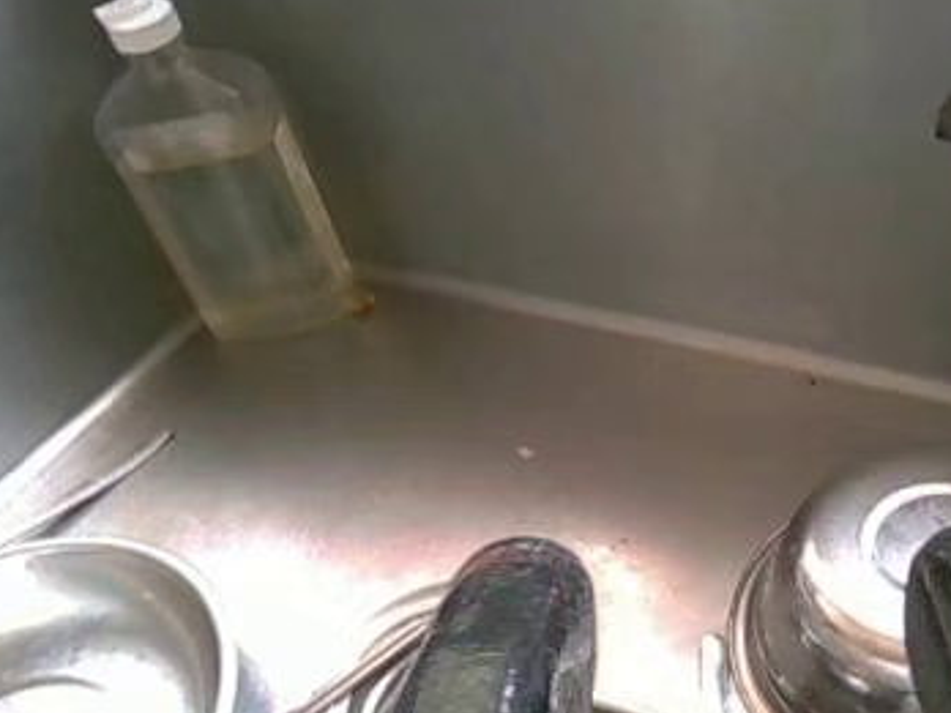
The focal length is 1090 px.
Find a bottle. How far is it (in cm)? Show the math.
Pixel: (222, 178)
Opposite edges: (139, 200), (288, 126)
Size in the image = sqrt((288 - 139)**2 + (200 - 126)**2) = 166 px
Actual size ~ 7.9 cm
Depth = focal length * actual size / size in the image = 1090 * 7.9 / 166 = 51.9 cm
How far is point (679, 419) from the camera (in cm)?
47.5
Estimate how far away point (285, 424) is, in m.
0.520
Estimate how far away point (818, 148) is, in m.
0.402
